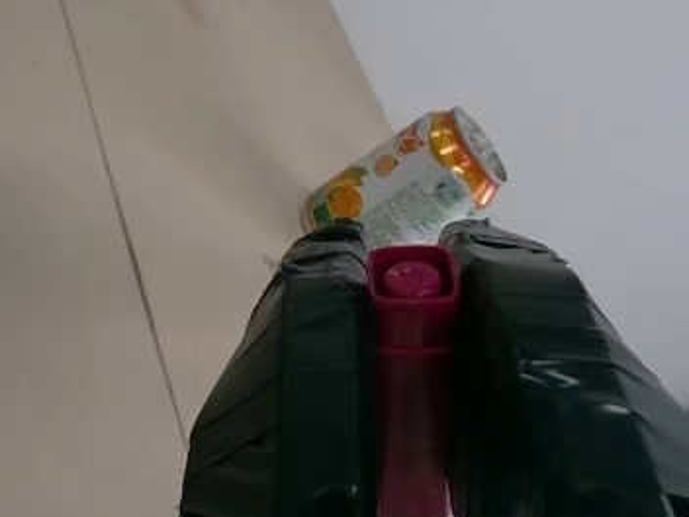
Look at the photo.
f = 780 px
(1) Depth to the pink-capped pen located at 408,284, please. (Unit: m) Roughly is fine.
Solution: 0.08 m
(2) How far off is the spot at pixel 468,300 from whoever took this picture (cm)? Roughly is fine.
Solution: 8 cm
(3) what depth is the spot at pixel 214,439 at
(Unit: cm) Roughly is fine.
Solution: 7 cm
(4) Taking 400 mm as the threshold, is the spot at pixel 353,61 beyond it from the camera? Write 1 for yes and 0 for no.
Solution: 1
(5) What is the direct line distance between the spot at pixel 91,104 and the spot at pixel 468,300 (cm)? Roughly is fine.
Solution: 30 cm
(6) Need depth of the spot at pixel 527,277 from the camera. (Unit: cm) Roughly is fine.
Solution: 7 cm
